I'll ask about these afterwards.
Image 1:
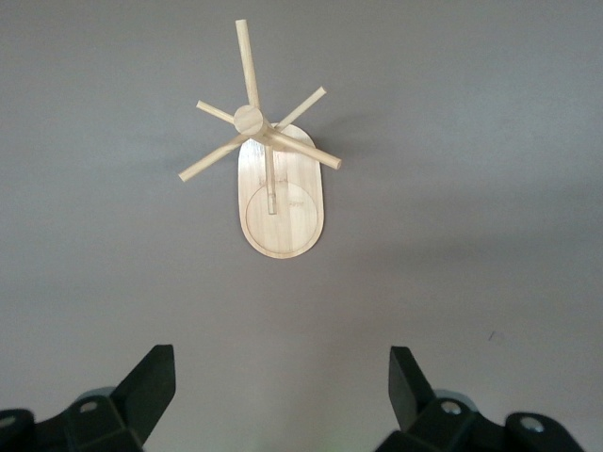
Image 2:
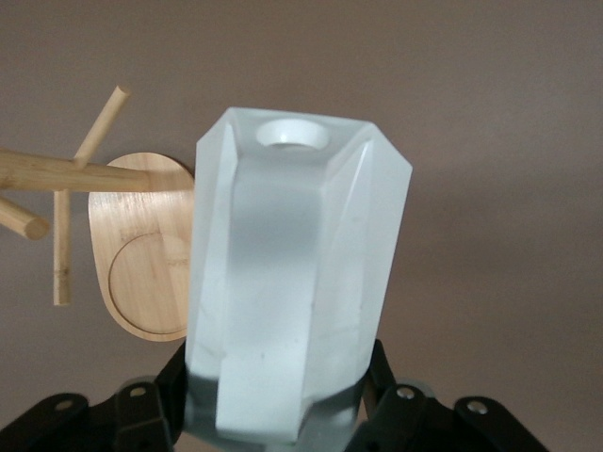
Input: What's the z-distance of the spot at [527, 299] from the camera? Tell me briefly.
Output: It's 43.8 centimeters away.
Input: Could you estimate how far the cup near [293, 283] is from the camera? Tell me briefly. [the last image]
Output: Depth: 11.4 centimeters.
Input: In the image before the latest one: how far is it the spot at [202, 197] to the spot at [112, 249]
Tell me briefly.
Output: Roughly 18.2 centimeters in a straight line.
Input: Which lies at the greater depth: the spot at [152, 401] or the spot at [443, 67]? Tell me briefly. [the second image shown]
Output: The spot at [443, 67].
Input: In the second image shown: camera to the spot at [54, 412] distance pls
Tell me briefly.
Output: 9.9 centimeters, roughly.
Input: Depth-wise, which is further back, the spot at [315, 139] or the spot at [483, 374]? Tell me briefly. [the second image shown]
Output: the spot at [483, 374]
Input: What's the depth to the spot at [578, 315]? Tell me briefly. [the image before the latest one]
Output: I'd say 63.2 centimeters.
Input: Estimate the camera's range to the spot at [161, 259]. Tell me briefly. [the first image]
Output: Roughly 62.4 centimeters.
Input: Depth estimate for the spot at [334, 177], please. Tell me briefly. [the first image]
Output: About 59.8 centimeters.
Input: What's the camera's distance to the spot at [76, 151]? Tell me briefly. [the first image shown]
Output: Roughly 59.5 centimeters from the viewpoint.
